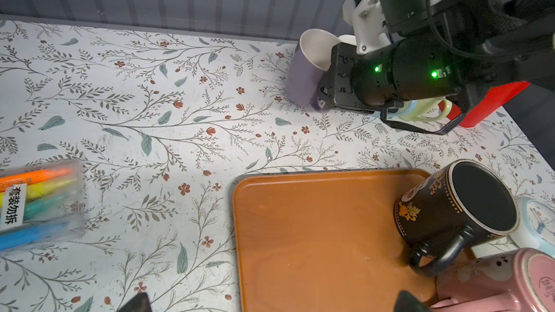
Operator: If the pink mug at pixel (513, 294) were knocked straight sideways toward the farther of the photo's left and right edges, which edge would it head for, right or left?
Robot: Left.
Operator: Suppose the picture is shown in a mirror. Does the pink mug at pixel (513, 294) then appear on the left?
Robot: Yes.
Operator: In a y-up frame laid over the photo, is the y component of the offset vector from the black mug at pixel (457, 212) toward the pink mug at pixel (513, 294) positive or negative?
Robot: Negative.
